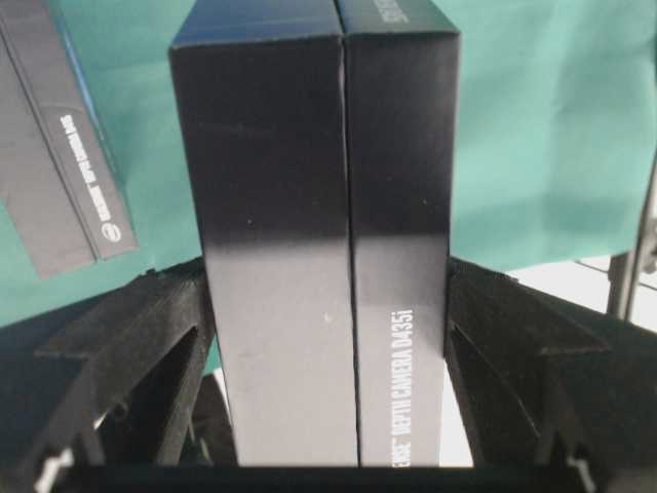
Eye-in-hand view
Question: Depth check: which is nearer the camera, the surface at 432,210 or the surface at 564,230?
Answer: the surface at 432,210

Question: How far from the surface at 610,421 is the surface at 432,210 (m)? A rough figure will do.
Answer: 0.05 m

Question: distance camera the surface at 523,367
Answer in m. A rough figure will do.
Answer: 0.11 m

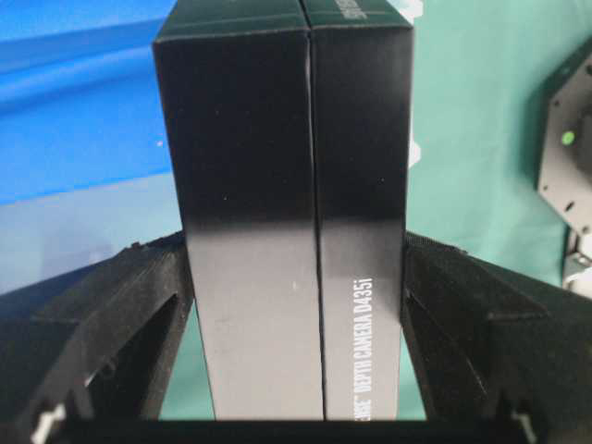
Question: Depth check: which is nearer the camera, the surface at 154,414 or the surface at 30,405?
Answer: the surface at 30,405

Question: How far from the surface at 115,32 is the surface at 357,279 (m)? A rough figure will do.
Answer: 0.31 m

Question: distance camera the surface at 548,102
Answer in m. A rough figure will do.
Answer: 0.54 m

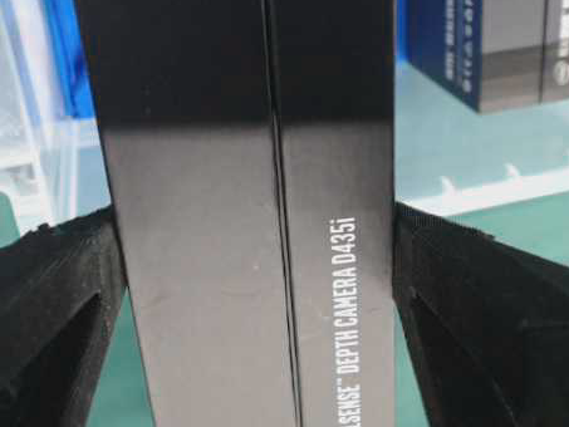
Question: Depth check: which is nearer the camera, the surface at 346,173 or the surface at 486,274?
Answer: the surface at 486,274

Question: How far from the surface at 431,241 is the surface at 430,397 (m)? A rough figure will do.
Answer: 0.03 m

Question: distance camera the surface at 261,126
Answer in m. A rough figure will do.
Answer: 0.14 m

